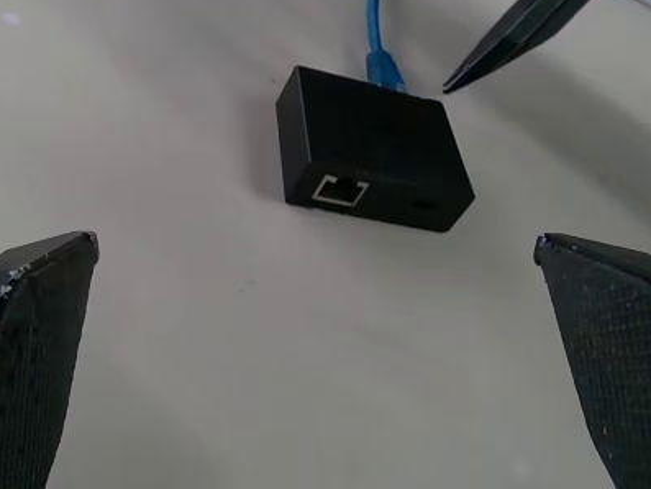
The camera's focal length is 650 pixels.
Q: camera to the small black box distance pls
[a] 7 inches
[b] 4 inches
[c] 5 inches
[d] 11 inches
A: a
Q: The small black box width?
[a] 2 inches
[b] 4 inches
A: a
